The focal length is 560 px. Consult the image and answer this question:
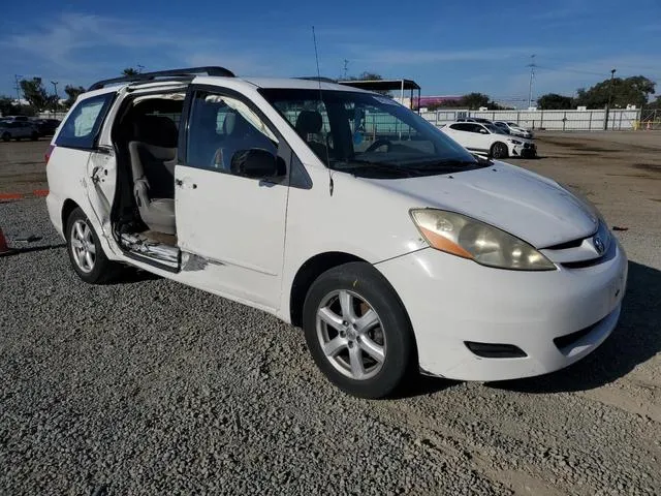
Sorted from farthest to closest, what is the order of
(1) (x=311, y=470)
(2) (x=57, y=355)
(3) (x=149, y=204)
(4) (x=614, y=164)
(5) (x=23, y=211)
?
(4) (x=614, y=164) → (5) (x=23, y=211) → (3) (x=149, y=204) → (2) (x=57, y=355) → (1) (x=311, y=470)

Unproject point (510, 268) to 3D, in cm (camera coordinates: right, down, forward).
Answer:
(87, 10, 267)

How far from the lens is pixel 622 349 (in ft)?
12.0

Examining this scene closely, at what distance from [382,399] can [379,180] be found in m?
1.21

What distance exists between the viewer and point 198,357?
366 cm

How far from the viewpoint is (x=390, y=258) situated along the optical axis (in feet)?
9.16

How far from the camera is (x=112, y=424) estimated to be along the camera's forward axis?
2863 mm

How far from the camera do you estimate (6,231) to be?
25.0 feet

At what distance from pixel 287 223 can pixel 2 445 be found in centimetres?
182

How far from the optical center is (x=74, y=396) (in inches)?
124

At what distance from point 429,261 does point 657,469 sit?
1357 mm

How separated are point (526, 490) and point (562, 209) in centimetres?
161

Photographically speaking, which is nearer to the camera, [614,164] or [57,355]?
[57,355]

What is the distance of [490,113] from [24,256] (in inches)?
2832

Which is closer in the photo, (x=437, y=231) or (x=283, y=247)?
(x=437, y=231)

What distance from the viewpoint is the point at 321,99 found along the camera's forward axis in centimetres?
385

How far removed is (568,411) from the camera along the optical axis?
295 cm

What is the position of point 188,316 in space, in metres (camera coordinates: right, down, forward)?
(-1.11, 0.54, 4.34)

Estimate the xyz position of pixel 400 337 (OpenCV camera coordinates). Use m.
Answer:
(0.35, 0.45, 2.81)

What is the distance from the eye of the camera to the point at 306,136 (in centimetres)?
340

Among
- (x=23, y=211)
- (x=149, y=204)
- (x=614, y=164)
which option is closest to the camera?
(x=149, y=204)

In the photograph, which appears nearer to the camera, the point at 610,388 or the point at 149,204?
the point at 610,388

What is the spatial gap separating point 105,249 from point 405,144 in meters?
2.70
